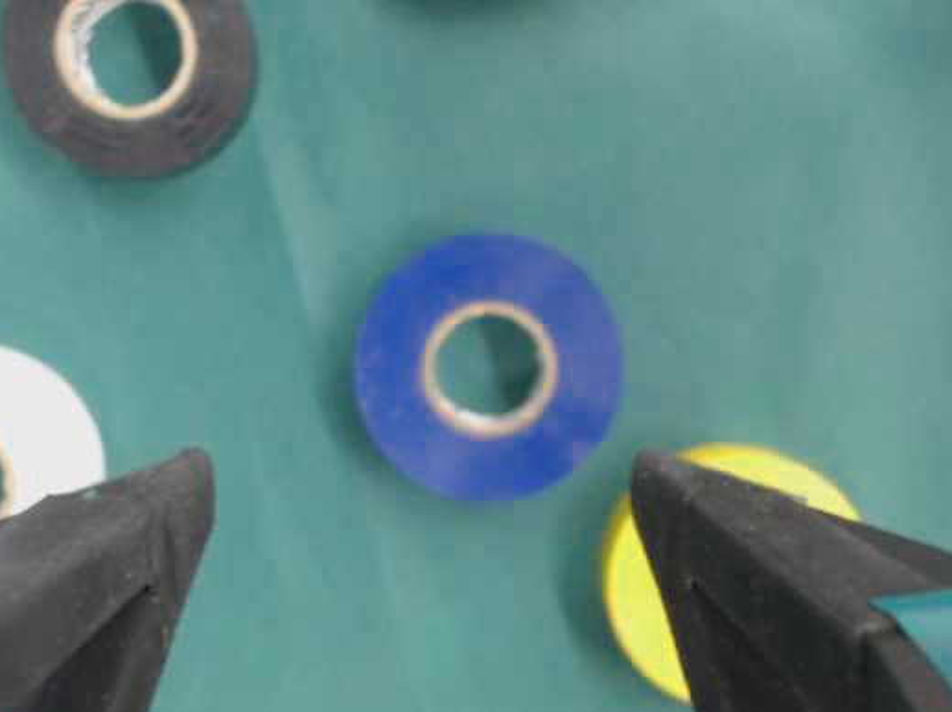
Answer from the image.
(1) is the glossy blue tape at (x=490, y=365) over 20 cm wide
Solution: No.
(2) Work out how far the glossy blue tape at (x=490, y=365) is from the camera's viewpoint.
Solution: Approx. 34.3 cm.
